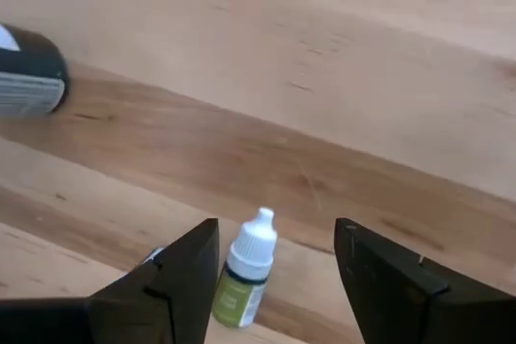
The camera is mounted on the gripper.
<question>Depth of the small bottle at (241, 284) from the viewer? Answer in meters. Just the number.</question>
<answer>0.120</answer>
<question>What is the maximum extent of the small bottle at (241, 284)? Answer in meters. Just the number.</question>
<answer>0.049</answer>
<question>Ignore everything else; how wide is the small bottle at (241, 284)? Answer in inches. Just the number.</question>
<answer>0.7</answer>
